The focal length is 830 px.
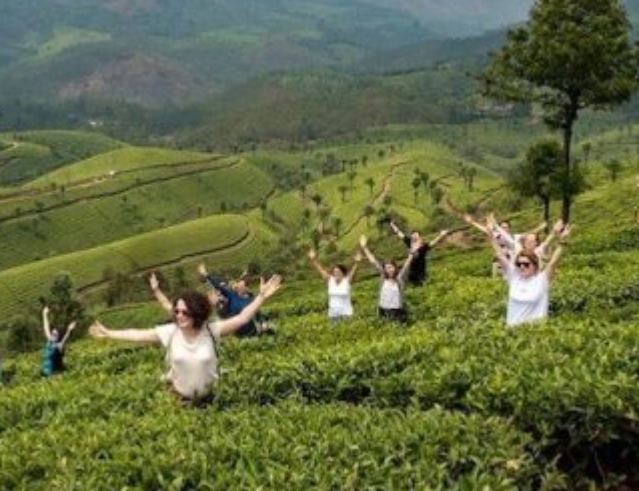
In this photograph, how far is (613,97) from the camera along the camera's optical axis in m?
36.1

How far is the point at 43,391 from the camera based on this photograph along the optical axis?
1325 centimetres

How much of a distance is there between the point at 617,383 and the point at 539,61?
96.7 ft

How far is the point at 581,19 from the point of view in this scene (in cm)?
3598

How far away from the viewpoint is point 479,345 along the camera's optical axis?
1178 centimetres

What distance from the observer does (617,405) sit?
834cm

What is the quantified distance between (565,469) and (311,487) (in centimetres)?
334

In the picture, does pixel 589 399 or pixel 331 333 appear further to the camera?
pixel 331 333

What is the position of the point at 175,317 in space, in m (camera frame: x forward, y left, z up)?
(9.13, 1.59, -0.79)

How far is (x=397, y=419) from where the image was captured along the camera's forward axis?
8.14 m

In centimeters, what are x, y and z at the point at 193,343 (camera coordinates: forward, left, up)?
(944, 144, -111)

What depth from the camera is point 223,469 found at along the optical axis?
699 centimetres

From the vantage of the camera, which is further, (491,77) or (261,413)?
(491,77)

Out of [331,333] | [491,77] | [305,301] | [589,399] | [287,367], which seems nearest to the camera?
[589,399]

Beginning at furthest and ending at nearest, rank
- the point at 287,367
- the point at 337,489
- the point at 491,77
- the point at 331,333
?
the point at 491,77 > the point at 331,333 > the point at 287,367 > the point at 337,489

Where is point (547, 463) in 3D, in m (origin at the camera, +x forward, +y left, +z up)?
(8.03, -2.03, -1.96)

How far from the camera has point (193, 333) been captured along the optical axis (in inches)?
368

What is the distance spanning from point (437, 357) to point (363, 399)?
1328 mm

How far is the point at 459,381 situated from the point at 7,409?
6.49 meters

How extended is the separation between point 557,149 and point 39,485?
42828 millimetres

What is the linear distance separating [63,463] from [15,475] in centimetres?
42

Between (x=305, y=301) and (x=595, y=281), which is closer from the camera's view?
(x=595, y=281)

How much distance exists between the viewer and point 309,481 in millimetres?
6662
